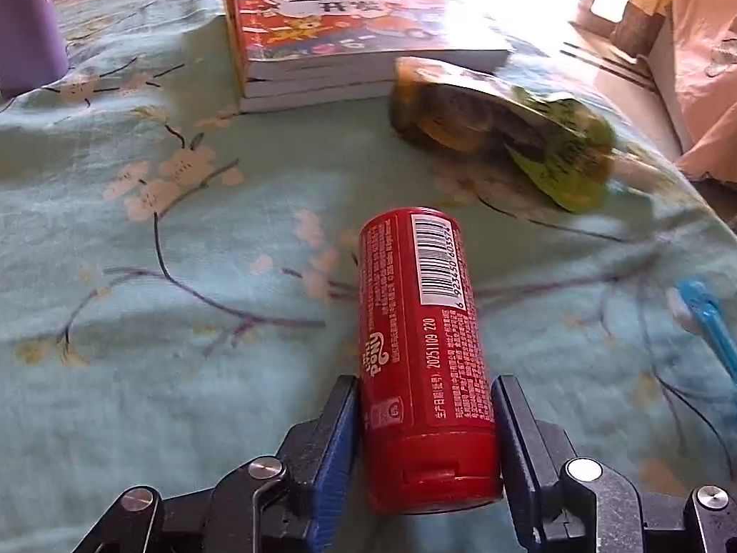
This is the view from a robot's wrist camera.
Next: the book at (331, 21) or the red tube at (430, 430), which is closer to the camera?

The red tube

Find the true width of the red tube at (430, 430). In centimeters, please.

Approximately 3cm

